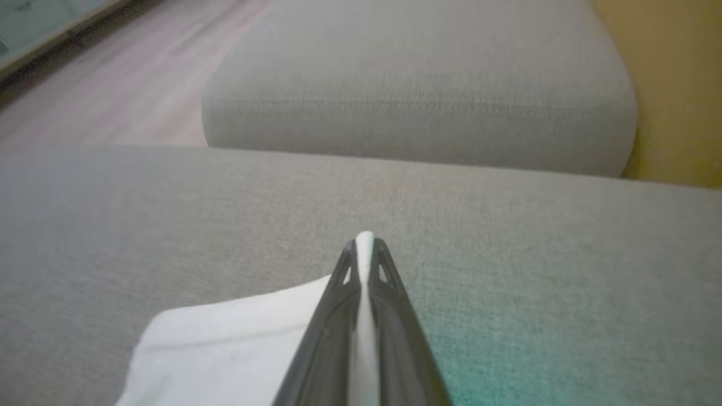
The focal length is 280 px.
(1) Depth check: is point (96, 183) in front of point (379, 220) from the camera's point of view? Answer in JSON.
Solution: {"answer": false}
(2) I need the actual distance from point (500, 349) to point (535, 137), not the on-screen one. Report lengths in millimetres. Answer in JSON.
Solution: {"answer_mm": 211}
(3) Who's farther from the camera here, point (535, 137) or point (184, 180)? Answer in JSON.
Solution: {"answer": "point (535, 137)"}
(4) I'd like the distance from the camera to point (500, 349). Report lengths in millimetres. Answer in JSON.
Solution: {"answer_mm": 105}
